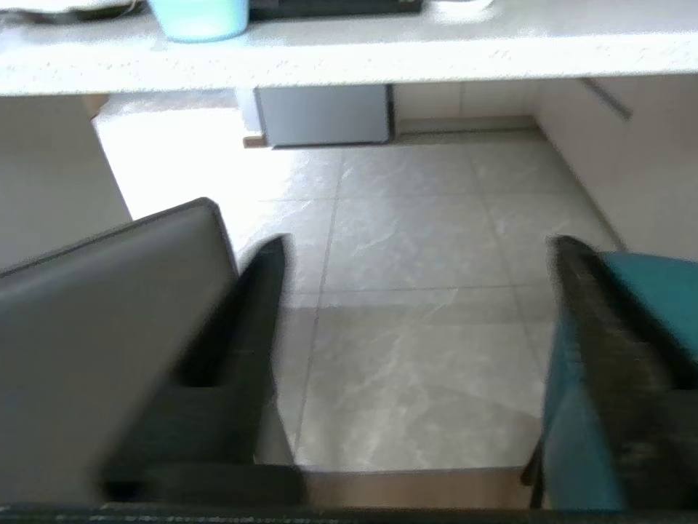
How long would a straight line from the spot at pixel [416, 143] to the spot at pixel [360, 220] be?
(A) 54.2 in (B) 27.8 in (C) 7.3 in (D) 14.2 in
(B) 27.8 in
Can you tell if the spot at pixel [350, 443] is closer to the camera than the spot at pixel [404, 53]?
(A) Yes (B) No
(B) No
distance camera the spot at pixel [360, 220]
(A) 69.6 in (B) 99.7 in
(A) 69.6 in
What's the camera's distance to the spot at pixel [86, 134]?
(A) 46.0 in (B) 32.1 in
(A) 46.0 in
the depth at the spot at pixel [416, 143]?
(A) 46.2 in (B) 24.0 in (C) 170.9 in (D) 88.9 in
(D) 88.9 in
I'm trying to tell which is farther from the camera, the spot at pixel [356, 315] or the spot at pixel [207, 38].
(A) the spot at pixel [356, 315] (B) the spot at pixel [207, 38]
(A) the spot at pixel [356, 315]
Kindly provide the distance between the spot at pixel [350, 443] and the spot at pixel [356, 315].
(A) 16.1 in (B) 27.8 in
(A) 16.1 in
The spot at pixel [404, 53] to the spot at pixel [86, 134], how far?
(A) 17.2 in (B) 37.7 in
(B) 37.7 in
